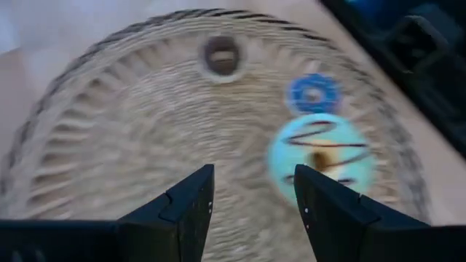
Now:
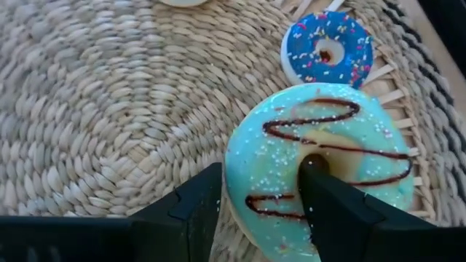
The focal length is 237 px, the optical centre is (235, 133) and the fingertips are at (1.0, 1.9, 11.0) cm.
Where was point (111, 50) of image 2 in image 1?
[192, 113]
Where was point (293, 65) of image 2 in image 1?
[295, 105]
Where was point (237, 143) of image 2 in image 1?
[273, 151]
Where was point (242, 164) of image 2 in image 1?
[277, 161]
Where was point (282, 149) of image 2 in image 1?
[297, 150]
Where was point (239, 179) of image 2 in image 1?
[276, 169]
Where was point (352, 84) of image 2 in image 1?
[331, 111]
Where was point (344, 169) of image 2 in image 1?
[331, 157]
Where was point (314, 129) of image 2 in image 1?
[313, 138]
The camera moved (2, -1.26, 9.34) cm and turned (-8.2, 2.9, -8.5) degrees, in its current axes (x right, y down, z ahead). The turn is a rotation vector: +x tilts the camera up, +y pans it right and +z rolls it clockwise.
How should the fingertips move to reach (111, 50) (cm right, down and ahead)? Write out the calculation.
In image 1: (192, 113)
Lens distortion: small
With the camera's turn undone = (192, 113) rotated by (8.2, -2.9, 8.5) degrees = (184, 71)
Disparity in x = 184 − 111 = 73 px
Pixels from centre = 184 − 235 = -51 px
Depth = (focal length × move right − pixels from centre × move ahead) ÷ disparity = (237 × 2 − (-51) × 9.34) ÷ 73 = (474 − (-476.34)) ÷ 73 = 950.34 ÷ 73 = 13.0 cm
Right of the camera = (x − centre x) × depth ÷ focal length = (111 − 235) × 13.0 ÷ 237 = -6.8 cm
Down from the camera = (y − centre y) × depth ÷ focal length = (50 − 133) × 13.0 ÷ 237 = -4.6 cm
Offset = (right, down, depth) − fingertips = (-6.8, -4.6, 13.0) − (1.0, 1.9, 11.0) = (-7.8, -6.5, 2.0) cm
Would closing now pinch that exact spot? no
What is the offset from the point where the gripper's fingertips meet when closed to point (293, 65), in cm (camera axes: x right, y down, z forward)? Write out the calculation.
In image 1: (295, 105)
Lens distortion: small, but the shift is too small to rely on once the turn is undone
Depth ≈ 12.0 cm
Right of the camera = (x − centre x) × depth ÷ focal length = (293 − 235) × 12.0 ÷ 237 = 2.9 cm
Down from the camera = (y − centre y) × depth ÷ focal length = (65 − 133) × 12.0 ÷ 237 = -3.4 cm
Offset = (right, down, depth) − fingertips = (2.9, -3.4, 12.0) − (1.0, 1.9, 11.0) = (1.9, -5.3, 1.0) cm
Would closing now pinch that exact spot? no
